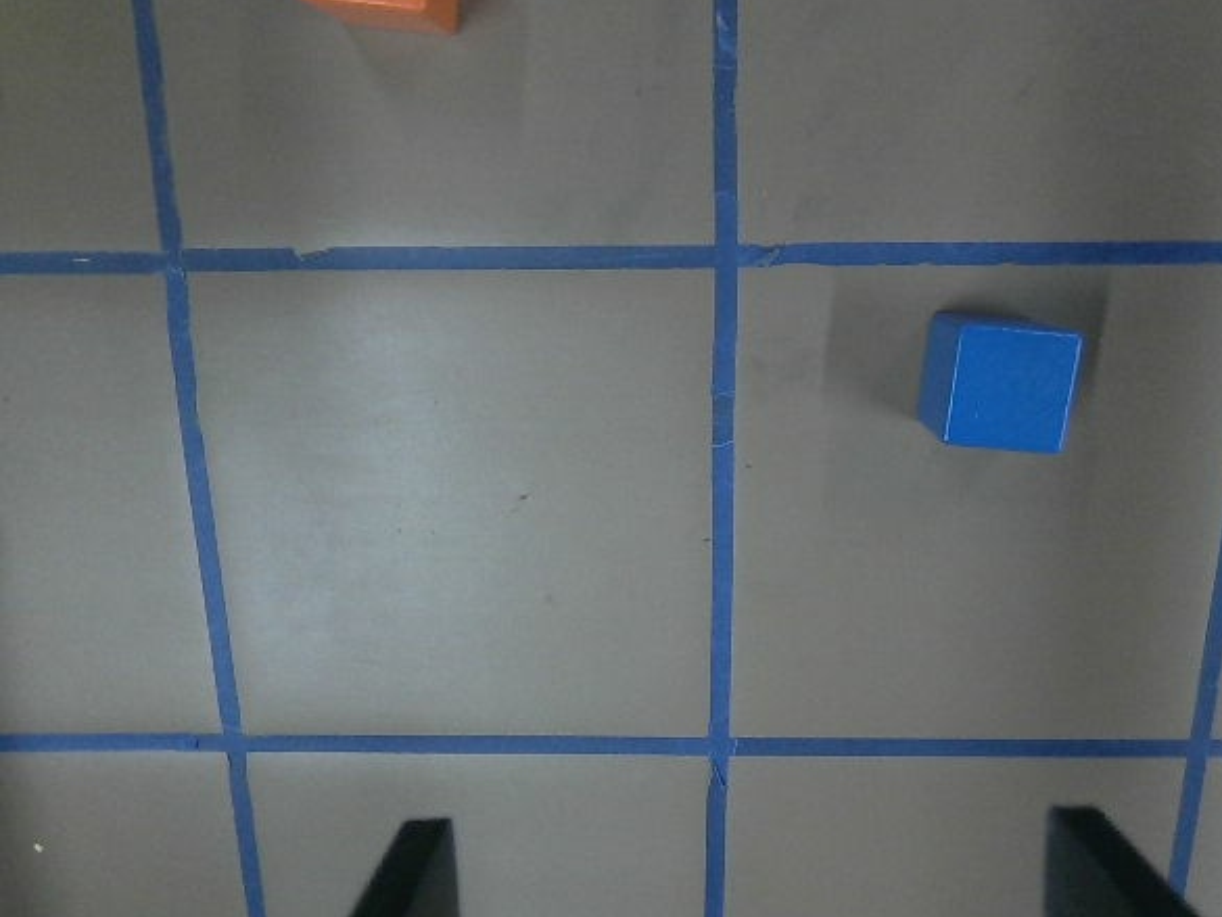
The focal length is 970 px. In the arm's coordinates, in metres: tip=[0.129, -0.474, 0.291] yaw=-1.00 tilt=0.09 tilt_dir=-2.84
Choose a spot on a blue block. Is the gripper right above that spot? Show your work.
Blue block: pixel (999, 374)
Going straight down, the gripper lands at: (713, 485)
Error right in the picture ≈ 0.114 m
Error up in the picture ≈ 0.054 m
Picture right, in the arm's axes = (cos(yaw), sin(yaw)) = (cos(-1.00), sin(-1.00)) = (0.540, -0.841)
Picture up, in the arm's axes = (-sin(yaw), cos(yaw)) = (0.841, 0.540)
Move = error right × picture right + error up × picture up = 0.114 × (0.540, -0.841) + 0.054 × (0.841, 0.540) = (0.107, -0.067) m
New position = tip + move = (0.129, -0.474) + (0.107, -0.067) = (0.236, -0.541) m
Length of the move = √(0.107² + (-0.067)²) = 0.126 m
Lined up (within 0.02 m)? 0.126 ≥ 0.02, so no
